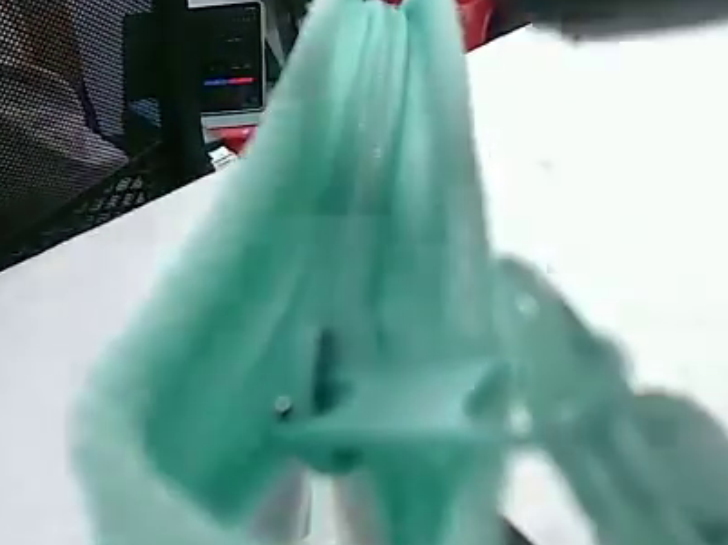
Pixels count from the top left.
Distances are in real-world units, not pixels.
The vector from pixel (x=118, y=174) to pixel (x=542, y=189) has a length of 40.7 centimeters.
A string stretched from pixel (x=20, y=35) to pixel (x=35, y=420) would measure 36.1 centimeters.
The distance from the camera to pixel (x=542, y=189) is 46.4 centimeters.
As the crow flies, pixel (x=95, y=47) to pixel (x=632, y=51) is 41.5 centimeters.
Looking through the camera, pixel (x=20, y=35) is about 60.9 centimeters away.
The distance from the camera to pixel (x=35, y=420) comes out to 36.4 centimeters.
